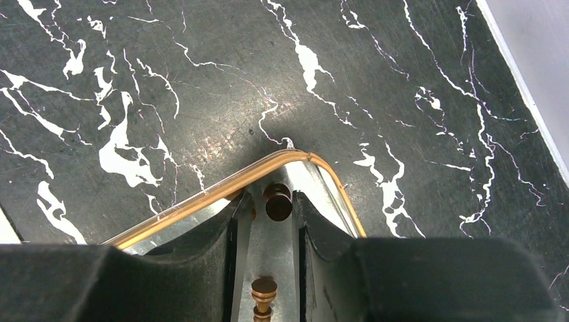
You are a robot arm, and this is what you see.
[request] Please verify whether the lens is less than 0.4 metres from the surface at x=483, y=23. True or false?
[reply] true
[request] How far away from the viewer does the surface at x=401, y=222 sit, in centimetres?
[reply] 19.0 centimetres
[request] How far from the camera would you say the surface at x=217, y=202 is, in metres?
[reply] 0.178 metres
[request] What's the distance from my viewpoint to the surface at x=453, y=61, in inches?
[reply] 7.2 inches
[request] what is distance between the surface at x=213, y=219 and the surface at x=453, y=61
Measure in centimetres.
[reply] 17.6 centimetres
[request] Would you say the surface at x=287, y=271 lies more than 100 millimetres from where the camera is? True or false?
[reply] true
